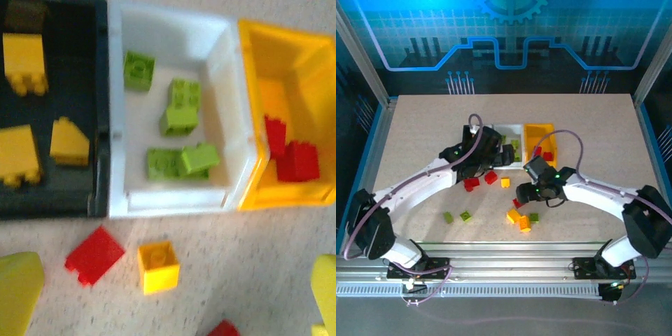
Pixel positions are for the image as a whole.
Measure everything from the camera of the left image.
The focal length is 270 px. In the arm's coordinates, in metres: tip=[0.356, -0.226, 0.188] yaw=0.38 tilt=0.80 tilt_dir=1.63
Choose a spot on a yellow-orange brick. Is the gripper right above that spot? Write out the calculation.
Yellow-orange brick: at (159, 266)
Going straight down, the gripper lands at: (122, 253)
Gap right in the image ≈ 0.032 m
Gap up in the image ≈ -0.011 m
Image right, in the arm's axes = (cos(yaw), sin(yaw)) = (cos(0.38), sin(0.38)) = (0.929, 0.371)
Image up, in the arm's axes = (-sin(yaw), cos(yaw)) = (-0.371, 0.929)
Move = gap right · image right + gap up · image up = 0.032 · (0.929, 0.371) + (-0.011) · (-0.371, 0.929) = (0.034, 0.002) m
Goal = tip + move = (0.356, -0.226) + (0.034, 0.002) = (0.390, -0.224) m
Distance to move = √(0.034² + 0.002²) = 0.034 m
Lined up (within 0.02 m)? 0.034 ≥ 0.02, so no
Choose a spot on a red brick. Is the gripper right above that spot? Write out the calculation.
Red brick: at (94, 255)
Going straight down, the gripper lands at: (122, 253)
Gap right in the image ≈ -0.024 m
Gap up in the image ≈ -0.002 m
Image right, in the arm's axes = (cos(yaw), sin(yaw)) = (cos(0.38), sin(0.38)) = (0.929, 0.371)
Image up, in the arm's axes = (-sin(yaw), cos(yaw)) = (-0.371, 0.929)
Move = gap right · image right + gap up · image up = -0.024 · (0.929, 0.371) + (-0.002) · (-0.371, 0.929) = (-0.022, -0.011) m
Goal = tip + move = (0.356, -0.226) + (-0.022, -0.011) = (0.334, -0.237) m
Distance to move = √((-0.022)² + (-0.011)²) = 0.025 m
Lined up (within 0.02 m)? 0.025 ≥ 0.02, so no
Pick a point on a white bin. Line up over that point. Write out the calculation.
White bin: at (222, 77)
Going straight down, the gripper lands at: (122, 253)
Gap right in the image ≈ 0.083 m
Gap up in the image ≈ 0.166 m
Image right, in the arm's axes = (cos(yaw), sin(yaw)) = (cos(0.38), sin(0.38)) = (0.929, 0.371)
Image up, in the arm's axes = (-sin(yaw), cos(yaw)) = (-0.371, 0.929)
Move = gap right · image right + gap up · image up = 0.083 · (0.929, 0.371) + 0.166 · (-0.371, 0.929) = (0.016, 0.185) m
Goal = tip + move = (0.356, -0.226) + (0.016, 0.185) = (0.372, -0.041) m
Distance to move = √(0.016² + 0.185²) = 0.186 m
Lined up before the move (within 0.02 m)? 0.186 ≥ 0.02, so no
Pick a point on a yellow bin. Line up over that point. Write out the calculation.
Yellow bin: at (315, 77)
Going straight down, the gripper lands at: (122, 253)
Gap right in the image ≈ 0.203 m
Gap up in the image ≈ 0.192 m
Image right, in the arm's axes = (cos(yaw), sin(yaw)) = (cos(0.38), sin(0.38)) = (0.929, 0.371)
Image up, in the arm's axes = (-sin(yaw), cos(yaw)) = (-0.371, 0.929)
Move = gap right · image right + gap up · image up = 0.203 · (0.929, 0.371) + 0.192 · (-0.371, 0.929) = (0.117, 0.254) m
Goal = tip + move = (0.356, -0.226) + (0.117, 0.254) = (0.473, 0.028) m
Distance to move = √(0.117² + 0.254²) = 0.280 m
Lined up before the move (within 0.02 m)? 0.280 ≥ 0.02, so no
